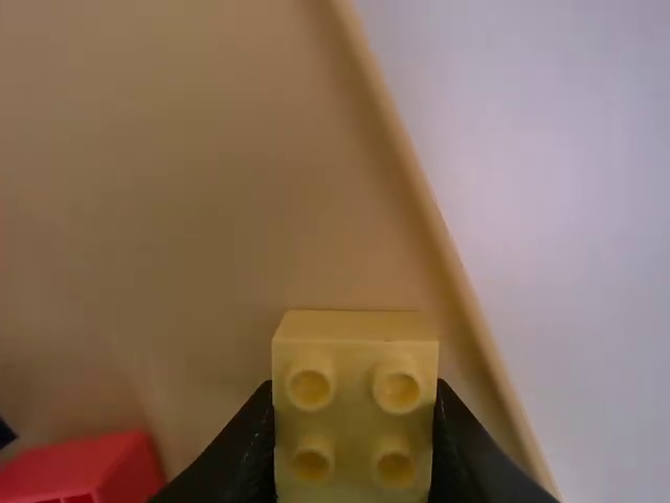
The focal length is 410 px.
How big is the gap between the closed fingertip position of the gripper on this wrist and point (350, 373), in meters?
0.021

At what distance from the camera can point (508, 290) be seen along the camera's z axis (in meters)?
0.095

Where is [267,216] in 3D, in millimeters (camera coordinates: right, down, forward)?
(-17, -9, 91)

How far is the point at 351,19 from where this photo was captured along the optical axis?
0.278ft

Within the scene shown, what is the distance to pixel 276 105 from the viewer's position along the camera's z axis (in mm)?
87

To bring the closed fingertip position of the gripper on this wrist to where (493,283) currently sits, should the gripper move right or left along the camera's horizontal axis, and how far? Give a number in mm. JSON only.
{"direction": "right", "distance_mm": 34}

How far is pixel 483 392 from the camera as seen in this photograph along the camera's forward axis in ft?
0.312

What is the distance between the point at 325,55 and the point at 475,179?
0.042 meters

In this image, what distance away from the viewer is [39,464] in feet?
0.301

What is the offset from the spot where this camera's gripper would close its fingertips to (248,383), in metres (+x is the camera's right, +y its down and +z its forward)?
(-0.024, -0.004, 0.004)

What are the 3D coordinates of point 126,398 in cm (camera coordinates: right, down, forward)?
(-5.5, 3.6, 10.2)

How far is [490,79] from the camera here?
0.088 metres

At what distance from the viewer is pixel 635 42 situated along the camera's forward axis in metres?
0.085

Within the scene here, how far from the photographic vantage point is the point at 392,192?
0.088 m

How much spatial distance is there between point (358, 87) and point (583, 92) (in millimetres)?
49

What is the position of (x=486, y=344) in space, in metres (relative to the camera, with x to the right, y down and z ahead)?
(0.033, 0.021, 0.095)

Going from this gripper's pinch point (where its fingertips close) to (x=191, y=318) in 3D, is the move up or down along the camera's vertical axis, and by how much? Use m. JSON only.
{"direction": "up", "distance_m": 0.020}

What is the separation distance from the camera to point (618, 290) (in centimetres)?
9.4

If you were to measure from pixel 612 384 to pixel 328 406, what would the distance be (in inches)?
2.81

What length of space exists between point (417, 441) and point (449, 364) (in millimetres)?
22

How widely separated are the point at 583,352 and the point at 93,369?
120 mm

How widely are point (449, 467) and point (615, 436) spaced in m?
0.061
